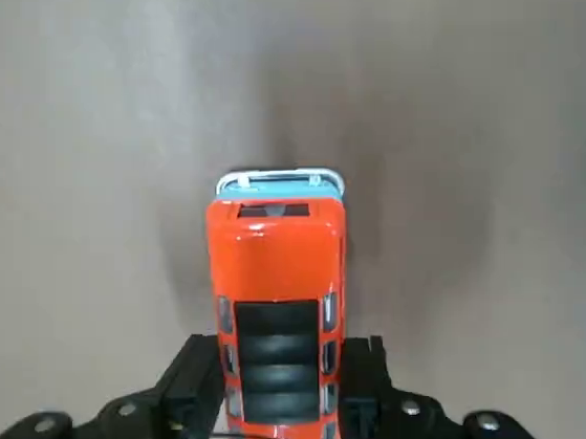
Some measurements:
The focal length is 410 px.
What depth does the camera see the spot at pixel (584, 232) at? approximately 18.5 cm
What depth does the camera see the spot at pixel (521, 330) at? approximately 20.2 cm
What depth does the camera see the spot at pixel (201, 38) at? approximately 15.6 cm
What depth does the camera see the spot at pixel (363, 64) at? approximately 16.0 cm
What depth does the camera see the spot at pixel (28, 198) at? approximately 17.4 cm
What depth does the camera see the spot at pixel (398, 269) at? approximately 18.9 cm
